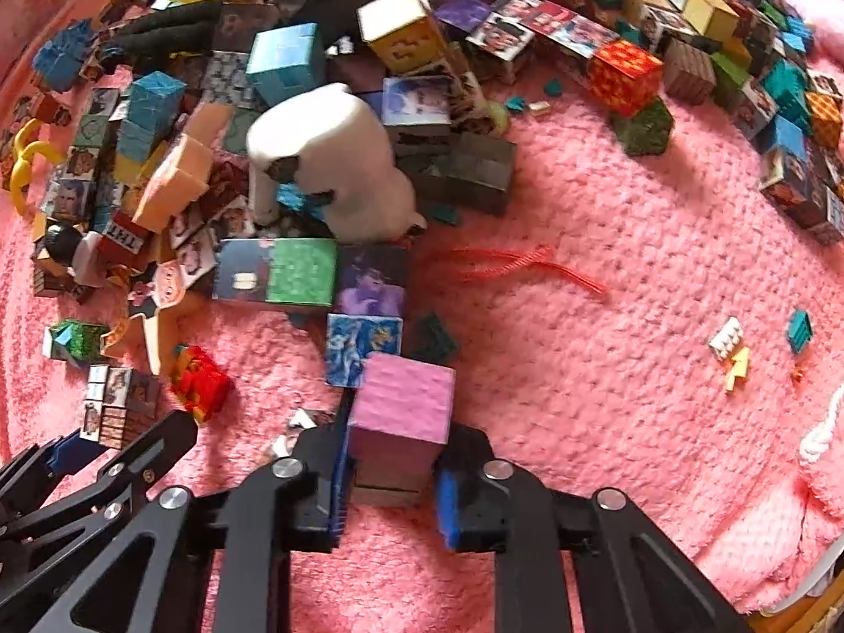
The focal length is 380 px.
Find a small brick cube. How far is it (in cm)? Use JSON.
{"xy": [400, 419], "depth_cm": 8.4}
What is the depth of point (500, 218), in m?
0.13
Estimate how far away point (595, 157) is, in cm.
12.6
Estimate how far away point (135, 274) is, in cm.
15.3
